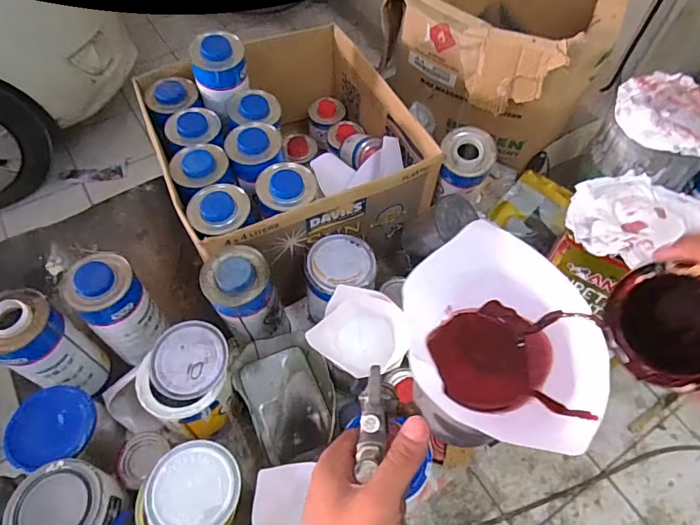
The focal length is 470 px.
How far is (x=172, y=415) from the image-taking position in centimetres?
55.3

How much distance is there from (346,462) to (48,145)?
2016 mm

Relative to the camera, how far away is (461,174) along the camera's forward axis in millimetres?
714

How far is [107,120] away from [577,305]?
2.129 meters

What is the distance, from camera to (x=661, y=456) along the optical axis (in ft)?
4.481

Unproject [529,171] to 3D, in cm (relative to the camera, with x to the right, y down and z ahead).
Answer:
(35.4, -18.0, 92.8)

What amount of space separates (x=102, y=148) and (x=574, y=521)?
214.1cm

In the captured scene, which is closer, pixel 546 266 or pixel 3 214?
pixel 546 266

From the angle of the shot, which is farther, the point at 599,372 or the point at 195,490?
the point at 195,490

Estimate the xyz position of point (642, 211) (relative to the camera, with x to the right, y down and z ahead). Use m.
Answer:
(0.344, -0.060, 0.552)

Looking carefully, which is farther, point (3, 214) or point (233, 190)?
point (3, 214)

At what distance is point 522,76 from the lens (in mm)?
751

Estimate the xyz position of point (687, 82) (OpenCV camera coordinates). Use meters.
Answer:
(0.548, -0.292, 0.762)

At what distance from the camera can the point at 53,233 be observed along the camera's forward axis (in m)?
0.866

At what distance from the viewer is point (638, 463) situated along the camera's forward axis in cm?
135.1

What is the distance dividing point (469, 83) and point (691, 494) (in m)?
1.321

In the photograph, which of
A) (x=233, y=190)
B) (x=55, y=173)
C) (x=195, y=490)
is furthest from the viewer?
(x=55, y=173)

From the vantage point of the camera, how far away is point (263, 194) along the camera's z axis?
64.5cm

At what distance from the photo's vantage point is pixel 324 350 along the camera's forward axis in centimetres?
62.3

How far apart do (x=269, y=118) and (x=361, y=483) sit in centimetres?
59.8

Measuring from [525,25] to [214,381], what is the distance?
1.019m

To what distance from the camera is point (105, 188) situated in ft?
6.560

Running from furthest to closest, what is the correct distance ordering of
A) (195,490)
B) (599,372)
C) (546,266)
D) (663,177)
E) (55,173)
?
(55,173) → (663,177) → (195,490) → (546,266) → (599,372)
